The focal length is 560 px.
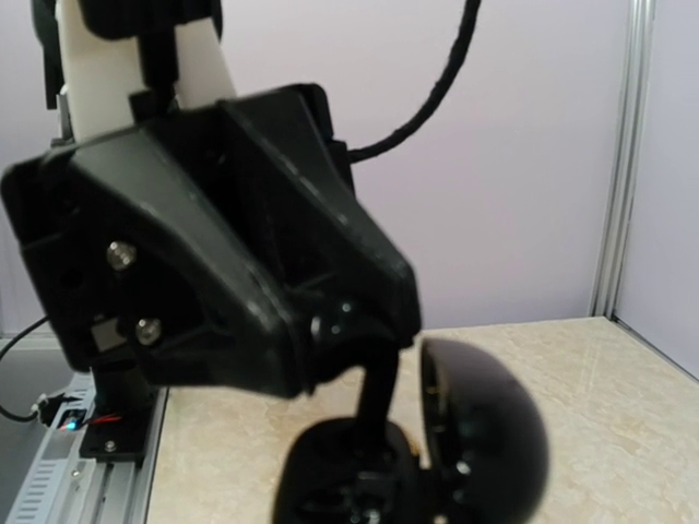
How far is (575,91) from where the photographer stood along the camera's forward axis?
32.71 inches

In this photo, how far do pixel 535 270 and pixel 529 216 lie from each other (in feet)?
0.32

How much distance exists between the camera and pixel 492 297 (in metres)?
0.92

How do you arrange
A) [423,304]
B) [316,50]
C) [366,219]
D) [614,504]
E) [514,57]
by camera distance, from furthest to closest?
[423,304] → [514,57] → [316,50] → [614,504] → [366,219]

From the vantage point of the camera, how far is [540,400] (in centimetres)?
66.5

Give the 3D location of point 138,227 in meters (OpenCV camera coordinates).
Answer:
(-0.041, -0.007, 0.108)

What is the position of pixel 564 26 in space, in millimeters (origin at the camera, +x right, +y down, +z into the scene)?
(341, -365, 792)

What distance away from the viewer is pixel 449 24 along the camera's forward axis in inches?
29.92

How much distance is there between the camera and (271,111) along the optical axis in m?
0.14

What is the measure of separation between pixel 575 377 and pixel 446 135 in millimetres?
394

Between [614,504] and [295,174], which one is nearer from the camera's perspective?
[295,174]

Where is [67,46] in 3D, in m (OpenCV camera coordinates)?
(-0.076, -0.059, 0.137)

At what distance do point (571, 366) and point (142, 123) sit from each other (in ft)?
2.42

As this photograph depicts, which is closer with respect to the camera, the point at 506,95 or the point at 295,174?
the point at 295,174

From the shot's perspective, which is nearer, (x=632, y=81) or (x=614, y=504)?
(x=614, y=504)

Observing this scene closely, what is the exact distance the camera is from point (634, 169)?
34.21 inches

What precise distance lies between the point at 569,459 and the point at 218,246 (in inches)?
22.32

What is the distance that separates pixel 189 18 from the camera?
0.452 ft

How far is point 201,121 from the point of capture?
0.461 ft

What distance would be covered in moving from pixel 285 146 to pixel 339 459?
0.229ft

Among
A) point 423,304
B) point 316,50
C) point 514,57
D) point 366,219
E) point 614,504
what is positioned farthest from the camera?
point 423,304

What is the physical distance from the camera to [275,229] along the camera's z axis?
139 millimetres

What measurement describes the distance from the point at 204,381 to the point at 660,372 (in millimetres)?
783
